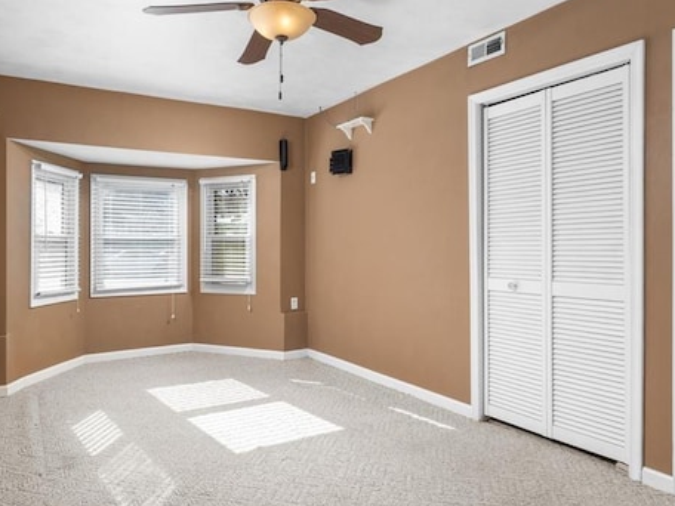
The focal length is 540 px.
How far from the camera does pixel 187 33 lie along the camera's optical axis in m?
3.67

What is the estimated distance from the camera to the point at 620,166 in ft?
10.3

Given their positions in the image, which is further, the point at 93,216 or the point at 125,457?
the point at 93,216

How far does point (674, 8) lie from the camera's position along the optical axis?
9.37 feet

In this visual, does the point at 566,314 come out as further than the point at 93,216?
No

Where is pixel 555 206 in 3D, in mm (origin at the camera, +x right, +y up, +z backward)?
(1347, 289, -3474)

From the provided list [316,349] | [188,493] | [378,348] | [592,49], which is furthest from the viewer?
[316,349]

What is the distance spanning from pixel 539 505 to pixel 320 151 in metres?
4.07

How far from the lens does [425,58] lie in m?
4.31

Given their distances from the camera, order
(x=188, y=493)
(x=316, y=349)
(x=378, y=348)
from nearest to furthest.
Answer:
(x=188, y=493)
(x=378, y=348)
(x=316, y=349)

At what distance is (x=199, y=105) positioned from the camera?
542cm

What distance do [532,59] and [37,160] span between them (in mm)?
4203

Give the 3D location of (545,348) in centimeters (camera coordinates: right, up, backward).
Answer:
(131, -61, -355)

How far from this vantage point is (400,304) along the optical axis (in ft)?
15.6

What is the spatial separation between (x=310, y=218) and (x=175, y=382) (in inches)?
89.7

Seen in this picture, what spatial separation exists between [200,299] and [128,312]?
834 mm

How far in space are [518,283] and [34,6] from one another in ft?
11.6

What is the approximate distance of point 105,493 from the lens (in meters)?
2.68

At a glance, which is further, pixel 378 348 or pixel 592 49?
pixel 378 348

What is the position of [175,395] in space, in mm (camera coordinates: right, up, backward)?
(-1352, -1190, -4438)

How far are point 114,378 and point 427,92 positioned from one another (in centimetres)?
378

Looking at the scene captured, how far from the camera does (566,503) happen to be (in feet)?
8.90

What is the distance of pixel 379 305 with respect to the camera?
5008 millimetres
